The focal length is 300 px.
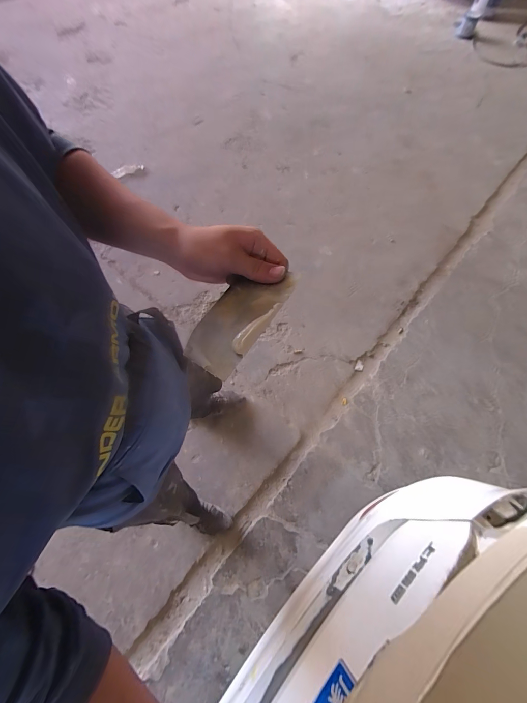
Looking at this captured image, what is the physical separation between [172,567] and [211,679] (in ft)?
1.306

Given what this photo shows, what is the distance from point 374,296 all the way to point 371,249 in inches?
14.65

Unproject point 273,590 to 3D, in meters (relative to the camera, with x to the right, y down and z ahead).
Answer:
(0.040, 0.970, 1.237)

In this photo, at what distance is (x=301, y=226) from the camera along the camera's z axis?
2.081 meters

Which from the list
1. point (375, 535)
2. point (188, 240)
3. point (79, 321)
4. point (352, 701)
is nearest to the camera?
point (79, 321)

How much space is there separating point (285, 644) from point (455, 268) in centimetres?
212.9

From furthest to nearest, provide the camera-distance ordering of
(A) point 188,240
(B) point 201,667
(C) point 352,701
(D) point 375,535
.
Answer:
(B) point 201,667, (D) point 375,535, (C) point 352,701, (A) point 188,240

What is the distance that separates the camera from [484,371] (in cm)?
165.1

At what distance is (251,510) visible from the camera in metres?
1.372

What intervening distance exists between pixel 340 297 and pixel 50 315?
1.731 meters

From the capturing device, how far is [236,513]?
136.8cm

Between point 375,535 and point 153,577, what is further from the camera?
point 153,577

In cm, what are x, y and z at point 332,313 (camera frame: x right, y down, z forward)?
(40.7, -22.5, 178.4)

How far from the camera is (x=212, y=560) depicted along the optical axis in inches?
51.16

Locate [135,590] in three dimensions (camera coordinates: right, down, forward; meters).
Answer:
(-0.538, 1.002, 1.275)

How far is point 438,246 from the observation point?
6.723 feet

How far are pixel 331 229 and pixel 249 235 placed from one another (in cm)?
196.5

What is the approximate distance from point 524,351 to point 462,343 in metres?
0.348

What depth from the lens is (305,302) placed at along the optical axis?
1803mm

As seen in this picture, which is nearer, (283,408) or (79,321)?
(79,321)

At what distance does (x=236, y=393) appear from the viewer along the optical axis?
1530 mm

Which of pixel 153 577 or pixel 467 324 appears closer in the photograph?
pixel 153 577

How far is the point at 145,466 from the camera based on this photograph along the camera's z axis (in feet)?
1.467
